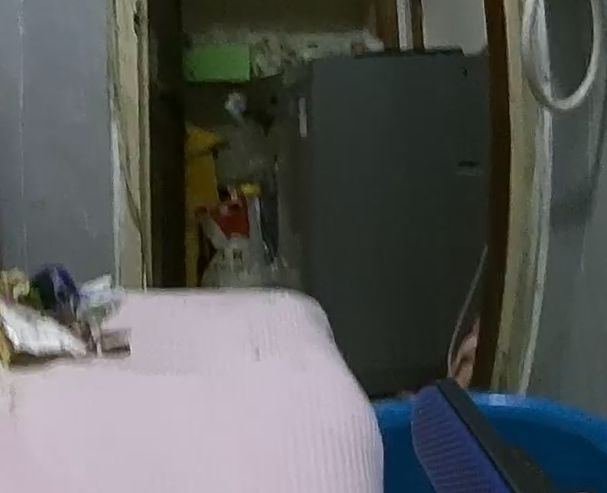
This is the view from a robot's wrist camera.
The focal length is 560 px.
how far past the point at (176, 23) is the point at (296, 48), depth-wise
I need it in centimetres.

The point at (296, 48) is farther by 40 centimetres.

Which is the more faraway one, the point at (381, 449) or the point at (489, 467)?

I'd go with the point at (381, 449).

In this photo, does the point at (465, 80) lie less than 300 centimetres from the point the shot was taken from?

yes

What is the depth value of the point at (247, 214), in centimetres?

Around 183 centimetres.

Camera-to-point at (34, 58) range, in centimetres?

Approximately 81 centimetres.

